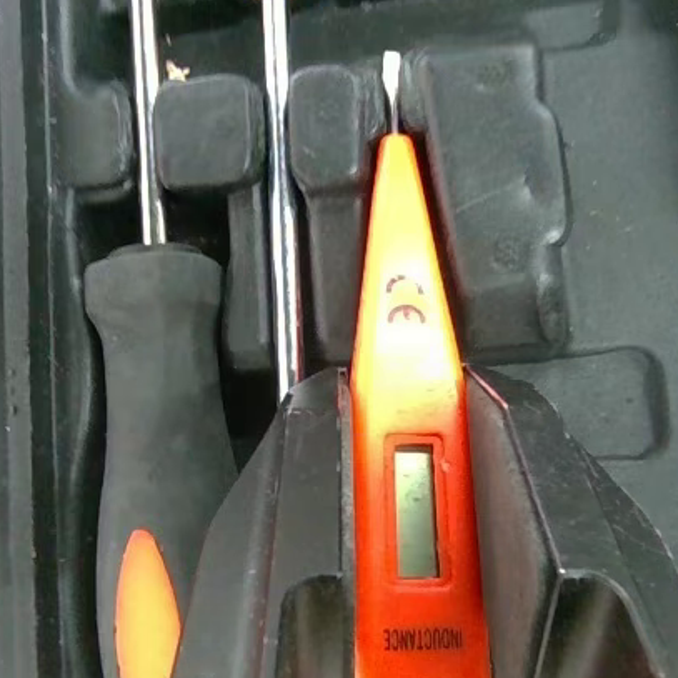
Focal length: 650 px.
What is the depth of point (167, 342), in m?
0.098
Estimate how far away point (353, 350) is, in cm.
10.2
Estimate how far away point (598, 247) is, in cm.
11.3
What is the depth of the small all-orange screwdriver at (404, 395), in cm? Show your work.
Physical size ≈ 1.5 cm
Endpoints: (353, 396), (463, 395)
Size in the image = √((463 - 353)² + (396 - 395)²) = 110 px
Distance = focal length · physical size / size in the image = 650 · 1.5 / 110 = 8.9 cm
